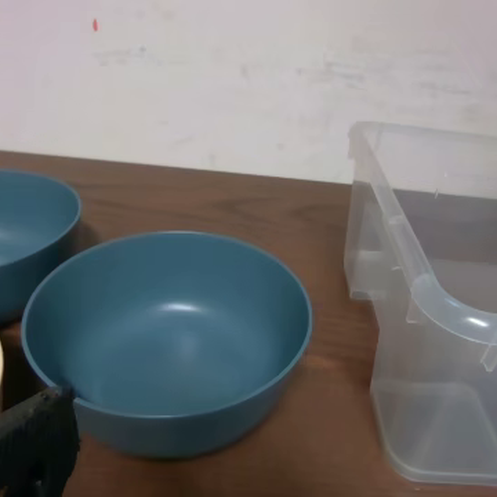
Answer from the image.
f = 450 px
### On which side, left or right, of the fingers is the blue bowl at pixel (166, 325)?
left

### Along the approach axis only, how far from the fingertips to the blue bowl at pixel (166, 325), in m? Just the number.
0.211

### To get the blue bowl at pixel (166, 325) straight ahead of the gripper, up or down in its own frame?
down

